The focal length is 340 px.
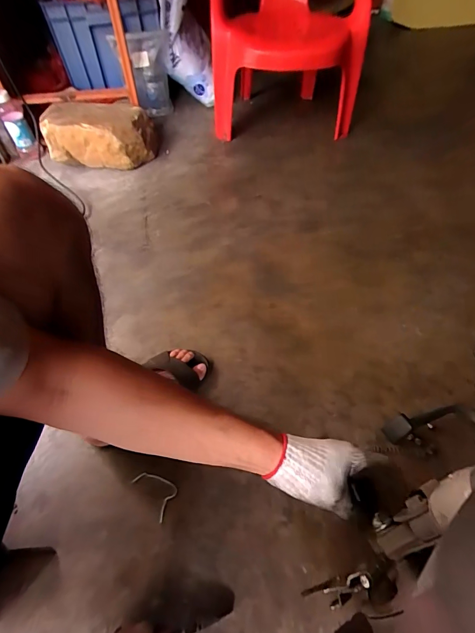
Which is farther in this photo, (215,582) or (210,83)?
(210,83)

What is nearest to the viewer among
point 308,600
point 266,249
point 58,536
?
point 308,600

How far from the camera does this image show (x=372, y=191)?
3.499 feet

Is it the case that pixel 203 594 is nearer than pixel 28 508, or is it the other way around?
pixel 203 594

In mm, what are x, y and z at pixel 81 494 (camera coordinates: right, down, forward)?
(-268, 307, 591)

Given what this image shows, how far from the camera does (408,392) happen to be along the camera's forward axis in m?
0.700

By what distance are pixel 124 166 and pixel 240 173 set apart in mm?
369

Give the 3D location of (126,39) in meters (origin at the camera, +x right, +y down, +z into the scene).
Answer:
(-0.341, -0.850, 1.055)

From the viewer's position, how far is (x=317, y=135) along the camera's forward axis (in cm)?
118.1

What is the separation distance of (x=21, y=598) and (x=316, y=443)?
0.524 metres

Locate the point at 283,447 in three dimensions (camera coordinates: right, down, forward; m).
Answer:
(0.047, 0.136, 0.359)

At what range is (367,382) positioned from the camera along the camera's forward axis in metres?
0.708

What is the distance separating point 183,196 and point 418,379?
2.630ft

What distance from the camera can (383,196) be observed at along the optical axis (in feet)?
3.480

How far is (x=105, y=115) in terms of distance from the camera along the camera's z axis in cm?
107.7

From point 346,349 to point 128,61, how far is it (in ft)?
3.691

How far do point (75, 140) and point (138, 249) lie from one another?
0.435 meters

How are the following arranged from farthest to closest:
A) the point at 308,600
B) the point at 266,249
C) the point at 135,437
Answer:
1. the point at 266,249
2. the point at 308,600
3. the point at 135,437

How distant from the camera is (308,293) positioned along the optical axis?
83.0 cm

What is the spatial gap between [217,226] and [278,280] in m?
0.252

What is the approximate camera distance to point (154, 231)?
0.947m

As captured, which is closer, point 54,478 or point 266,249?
point 54,478

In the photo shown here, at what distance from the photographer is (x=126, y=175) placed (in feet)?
3.547
